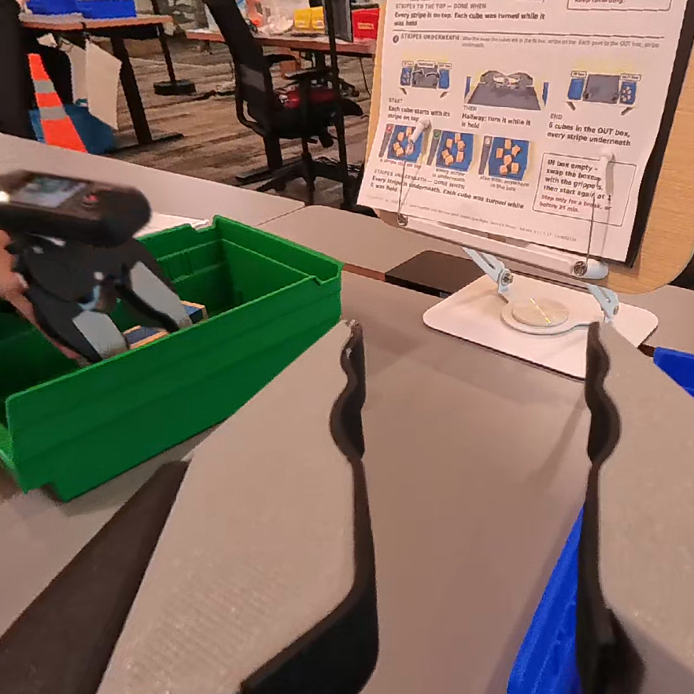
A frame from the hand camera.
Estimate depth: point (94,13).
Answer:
Approximately 455 centimeters.
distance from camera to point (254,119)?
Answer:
Approximately 337 centimeters.
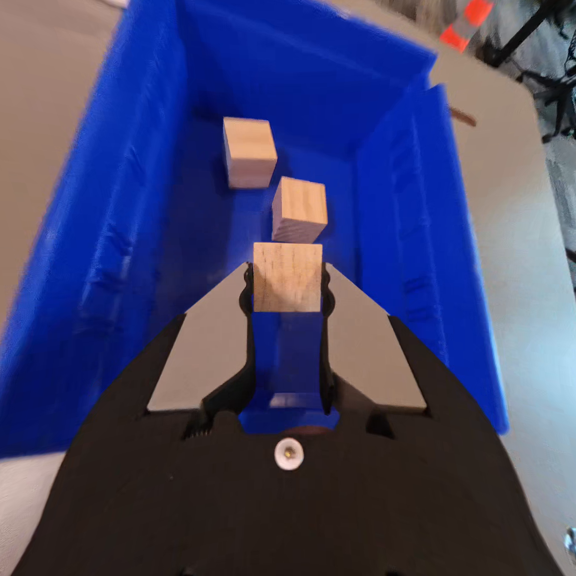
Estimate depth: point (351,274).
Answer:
Approximately 24 centimeters.
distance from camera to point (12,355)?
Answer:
Approximately 8 centimeters.
